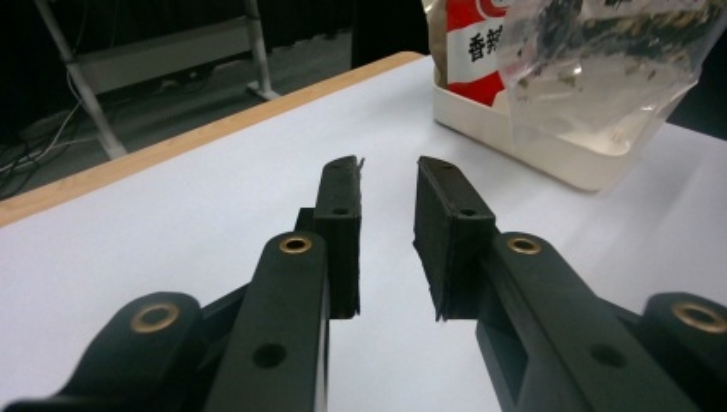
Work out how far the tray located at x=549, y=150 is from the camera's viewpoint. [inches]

Maybe 14.6 inches.

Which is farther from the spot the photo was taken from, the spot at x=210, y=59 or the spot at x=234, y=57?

The spot at x=234, y=57 is the farther one.

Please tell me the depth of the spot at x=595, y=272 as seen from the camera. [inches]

Close to 11.9 inches.

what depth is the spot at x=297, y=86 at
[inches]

The depth is 79.8 inches.

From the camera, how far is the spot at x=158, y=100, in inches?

That's 75.1 inches.

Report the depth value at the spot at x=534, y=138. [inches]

That's 14.8 inches.

